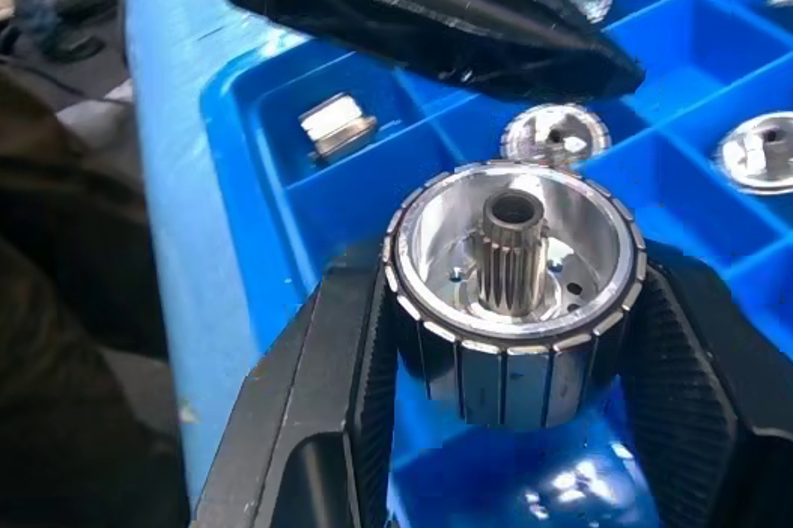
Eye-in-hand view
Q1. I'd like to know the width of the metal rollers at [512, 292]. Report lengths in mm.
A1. 34 mm

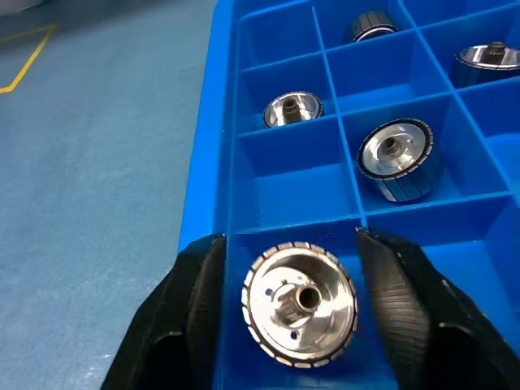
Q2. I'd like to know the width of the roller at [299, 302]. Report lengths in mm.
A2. 38 mm

